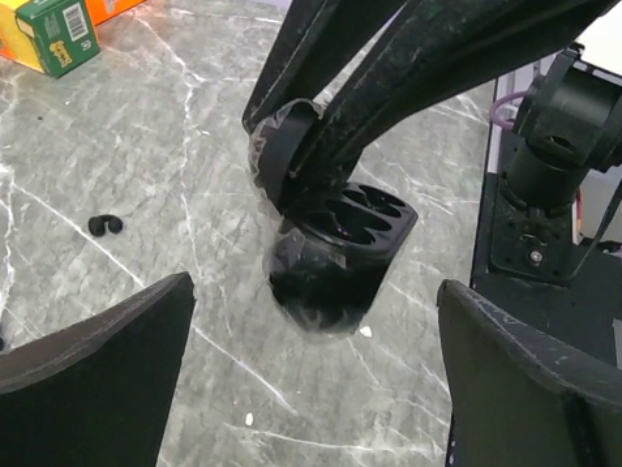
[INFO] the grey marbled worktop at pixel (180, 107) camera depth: 54.2 cm
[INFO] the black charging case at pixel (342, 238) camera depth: 9.9 cm
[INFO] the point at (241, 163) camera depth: 49.5 cm
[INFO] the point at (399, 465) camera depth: 33.3 cm
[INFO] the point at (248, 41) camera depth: 62.1 cm
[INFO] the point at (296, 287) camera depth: 10.0 cm
